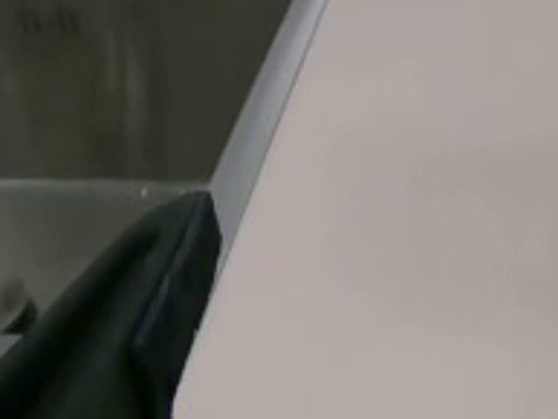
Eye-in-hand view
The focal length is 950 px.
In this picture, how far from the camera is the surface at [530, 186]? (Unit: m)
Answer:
About 0.432 m from the camera.
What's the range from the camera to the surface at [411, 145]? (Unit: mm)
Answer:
I'd estimate 471 mm.
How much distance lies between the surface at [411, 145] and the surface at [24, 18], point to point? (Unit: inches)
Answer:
About 13.6 in, straight-line.
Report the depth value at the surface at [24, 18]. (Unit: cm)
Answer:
Looks like 70.9 cm.
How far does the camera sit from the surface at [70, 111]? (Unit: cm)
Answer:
Depth: 73.4 cm.
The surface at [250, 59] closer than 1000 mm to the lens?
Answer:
yes
